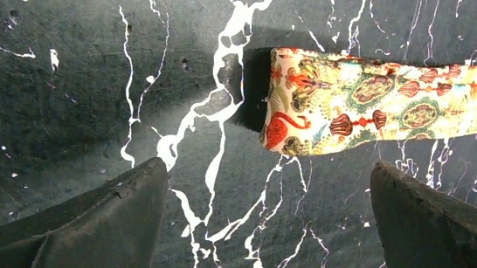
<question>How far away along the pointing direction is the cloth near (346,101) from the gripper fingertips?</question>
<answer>about 0.041 meters</answer>
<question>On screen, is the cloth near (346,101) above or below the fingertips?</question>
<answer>above</answer>
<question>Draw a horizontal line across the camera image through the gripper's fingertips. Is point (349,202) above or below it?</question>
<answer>below</answer>
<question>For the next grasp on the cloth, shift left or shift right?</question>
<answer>right</answer>
